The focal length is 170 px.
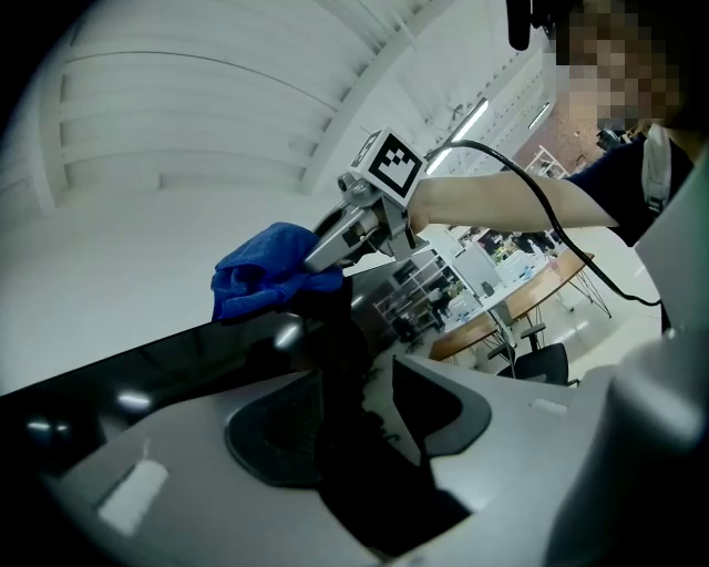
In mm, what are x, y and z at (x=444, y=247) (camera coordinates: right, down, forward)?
(1663, -608, 2980)

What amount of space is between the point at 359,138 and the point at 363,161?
161.1 centimetres

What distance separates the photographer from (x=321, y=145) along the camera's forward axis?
43.32 inches

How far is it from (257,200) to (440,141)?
255.9 cm

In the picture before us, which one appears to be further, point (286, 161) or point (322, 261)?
point (286, 161)

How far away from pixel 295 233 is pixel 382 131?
0.479ft

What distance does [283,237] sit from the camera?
0.562ft

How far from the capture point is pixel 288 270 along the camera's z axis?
0.175m

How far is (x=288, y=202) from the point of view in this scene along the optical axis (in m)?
1.136

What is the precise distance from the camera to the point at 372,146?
143 millimetres

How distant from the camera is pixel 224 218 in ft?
2.360

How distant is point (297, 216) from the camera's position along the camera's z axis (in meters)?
1.090

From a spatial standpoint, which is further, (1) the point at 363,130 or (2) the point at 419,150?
(2) the point at 419,150

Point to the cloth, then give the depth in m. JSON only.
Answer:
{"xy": [266, 282], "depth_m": 0.163}

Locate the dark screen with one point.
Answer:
(111, 378)

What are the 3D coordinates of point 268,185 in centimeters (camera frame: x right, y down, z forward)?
(-69.3, -73.0, 111.7)

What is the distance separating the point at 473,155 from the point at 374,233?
431.9 cm

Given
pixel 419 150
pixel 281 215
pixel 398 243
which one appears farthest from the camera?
pixel 419 150

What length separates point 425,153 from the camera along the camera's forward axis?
1988 millimetres
